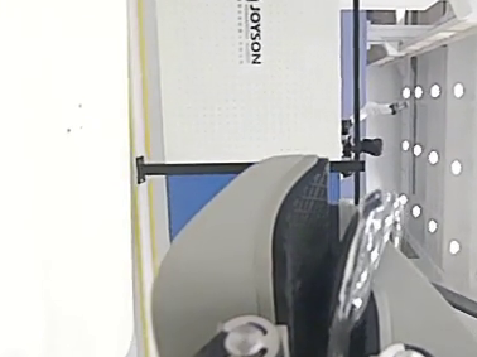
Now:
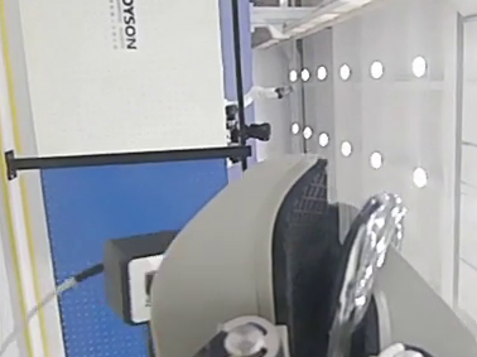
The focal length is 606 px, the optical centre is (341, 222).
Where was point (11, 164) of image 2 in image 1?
[141, 169]
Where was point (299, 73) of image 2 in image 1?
[412, 91]
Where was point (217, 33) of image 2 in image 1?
[337, 50]
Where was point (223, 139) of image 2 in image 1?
[337, 153]
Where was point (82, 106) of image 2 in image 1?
[206, 118]
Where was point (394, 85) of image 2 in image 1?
out of view
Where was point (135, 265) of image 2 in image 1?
hidden
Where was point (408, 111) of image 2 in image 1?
out of view
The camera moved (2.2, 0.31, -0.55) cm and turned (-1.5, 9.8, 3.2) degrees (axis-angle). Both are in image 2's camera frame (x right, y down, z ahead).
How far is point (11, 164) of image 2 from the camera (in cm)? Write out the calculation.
Same point in image 1: (141, 169)
Lens distortion: too large to triangulate
Depth by eye ≈ 279.7 cm
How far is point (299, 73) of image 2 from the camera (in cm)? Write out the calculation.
Same point in image 1: (412, 91)
Lens distortion: small
Corrected for the turn = (412, 91) rotated by (1.5, -9.8, -3.2) degrees = (300, 74)
Parallax in x = 300 - 299 = 1 px, too small to triangulate
Depth by eye ≈ 816.5 cm
